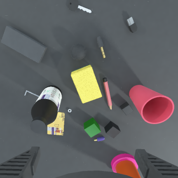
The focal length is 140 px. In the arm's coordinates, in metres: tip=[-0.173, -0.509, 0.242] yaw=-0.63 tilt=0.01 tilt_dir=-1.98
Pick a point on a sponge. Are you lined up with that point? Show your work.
Sponge: pixel (86, 83)
Going straight down, the gripper lands at: (80, 79)
Gap right in the picture ≈ 0.015 m
Gap up in the picture ≈ -0.012 m
Picture right, in the arm's axes = (cos(yaw), sin(yaw)) = (cos(-0.63), sin(-0.63)) = (0.808, -0.589)
Picture up, in the arm's axes = (-sin(yaw), cos(yaw)) = (0.589, 0.808)
Move = gap right × picture right + gap up × picture up = 0.015 × (0.808, -0.589) + (-0.012) × (0.589, 0.808) = (0.005, -0.019) m
New position = tip + move = (-0.173, -0.509) + (0.005, -0.019) = (-0.168, -0.528) m
Length of the move = √(0.005² + (-0.019)²) = 0.01965 m
Lined up (within 0.02 m)? 0.01965 < 0.02, so yes
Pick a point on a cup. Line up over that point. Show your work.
Cup: pixel (153, 107)
Going straight down, the gripper lands at: (80, 79)
Gap right in the picture ≈ 0.187 m
Gap up in the picture ≈ -0.068 m
Picture right, in the arm's axes = (cos(yaw), sin(yaw)) = (cos(-0.63), sin(-0.63)) = (0.808, -0.589)
Picture up, in the arm's axes = (-sin(yaw), cos(yaw)) = (0.589, 0.808)
Move = gap right × picture right + gap up × picture up = 0.187 × (0.808, -0.589) + (-0.068) × (0.589, 0.808) = (0.111, -0.165) m
New position = tip + move = (-0.173, -0.509) + (0.111, -0.165) = (-0.062, -0.674) m
Length of the move = √(0.111² + (-0.165)²) = 0.199 m
Lined up before the move (within 0.02 m)? 0.199 ≥ 0.02, so no
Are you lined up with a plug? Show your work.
Plug: pixel (100, 45)
Going straight down, the gripper lands at: (80, 79)
Gap right in the picture ≈ 0.049 m
Gap up in the picture ≈ 0.080 m
Picture right, in the arm's axes = (cos(yaw), sin(yaw)) = (cos(-0.63), sin(-0.63)) = (0.808, -0.589)
Picture up, in the arm's axes = (-sin(yaw), cos(yaw)) = (0.589, 0.808)
Move = gap right × picture right + gap up × picture up = 0.049 × (0.808, -0.589) + 0.080 × (0.589, 0.808) = (0.087, 0.036) m
New position = tip + move = (-0.173, -0.509) + (0.087, 0.036) = (-0.086, -0.473) m
Length of the move = √(0.087² + 0.036²) = 0.094 m
Lined up (within 0.02 m)? 0.094 ≥ 0.02, so no
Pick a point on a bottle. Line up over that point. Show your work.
Bottle: pixel (46, 108)
Going straight down, the gripper lands at: (80, 79)
Gap right in the picture ≈ -0.073 m
Gap up in the picture ≈ -0.038 m
Picture right, in the arm's axes = (cos(yaw), sin(yaw)) = (cos(-0.63), sin(-0.63)) = (0.808, -0.589)
Picture up, in the arm's axes = (-sin(yaw), cos(yaw)) = (0.589, 0.808)
Move = gap right × picture right + gap up × picture up = -0.073 × (0.808, -0.589) + (-0.038) × (0.589, 0.808) = (-0.081, 0.012) m
New position = tip + move = (-0.173, -0.509) + (-0.081, 0.012) = (-0.254, -0.497) m
Length of the move = √((-0.081)² + 0.012²) = 0.082 m
Lined up before the move (within 0.02 m)? 0.082 ≥ 0.02, so no
